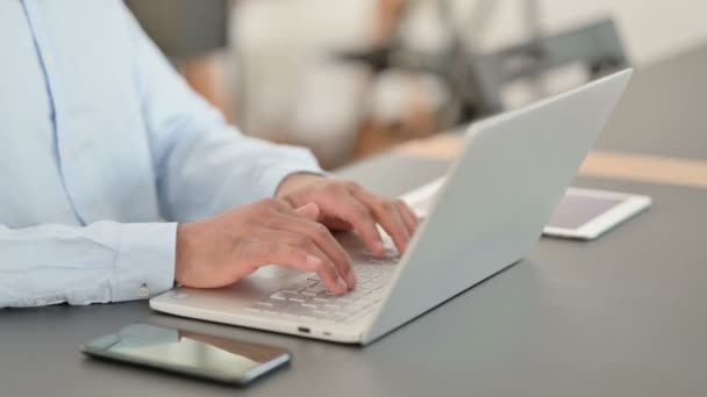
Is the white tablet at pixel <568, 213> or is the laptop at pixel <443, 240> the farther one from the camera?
It would be the white tablet.
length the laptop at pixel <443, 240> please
Somewhere around 0.38 metres.
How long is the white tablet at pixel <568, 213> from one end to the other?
About 0.21 metres.
